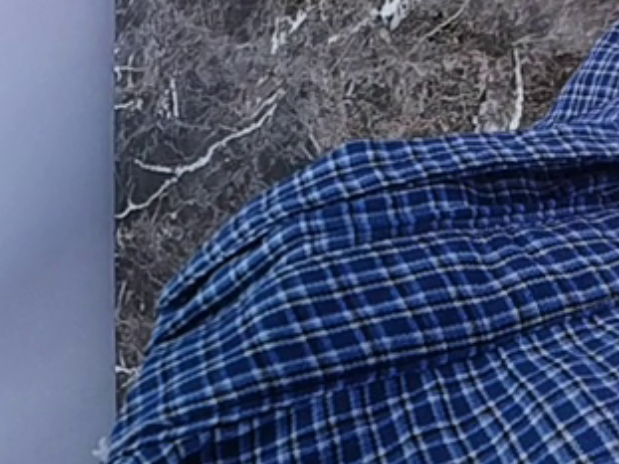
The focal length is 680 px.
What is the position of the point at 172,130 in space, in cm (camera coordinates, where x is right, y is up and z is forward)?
(-12.3, 9.3, 60.9)

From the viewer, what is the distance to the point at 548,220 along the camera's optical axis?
158mm

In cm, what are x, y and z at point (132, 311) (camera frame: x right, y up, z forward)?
(-17.8, -8.0, 66.4)

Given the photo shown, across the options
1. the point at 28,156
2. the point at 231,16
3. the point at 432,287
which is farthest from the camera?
the point at 28,156

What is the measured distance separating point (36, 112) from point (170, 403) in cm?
62.7

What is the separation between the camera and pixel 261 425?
0.12 m

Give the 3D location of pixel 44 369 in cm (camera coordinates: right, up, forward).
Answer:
(-27.3, -14.1, 65.8)

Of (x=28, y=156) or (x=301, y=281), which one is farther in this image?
(x=28, y=156)

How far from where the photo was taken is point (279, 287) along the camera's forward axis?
0.449ft

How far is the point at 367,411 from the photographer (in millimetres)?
124

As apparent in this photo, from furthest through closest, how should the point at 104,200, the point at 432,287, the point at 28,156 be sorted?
1. the point at 104,200
2. the point at 28,156
3. the point at 432,287

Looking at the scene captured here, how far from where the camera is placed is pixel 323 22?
1.485 ft

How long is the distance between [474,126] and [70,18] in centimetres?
52.1

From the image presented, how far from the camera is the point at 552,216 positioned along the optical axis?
15.8 centimetres

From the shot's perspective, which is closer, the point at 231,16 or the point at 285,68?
the point at 285,68

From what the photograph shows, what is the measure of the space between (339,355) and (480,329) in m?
0.03

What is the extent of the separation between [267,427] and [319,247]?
0.136 ft

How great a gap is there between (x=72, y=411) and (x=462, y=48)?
1.770 ft

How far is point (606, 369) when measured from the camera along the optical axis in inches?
4.75

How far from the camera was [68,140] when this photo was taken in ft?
2.27

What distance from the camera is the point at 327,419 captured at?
0.12m

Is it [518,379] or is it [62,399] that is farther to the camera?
[62,399]

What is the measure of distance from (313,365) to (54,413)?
0.62 m
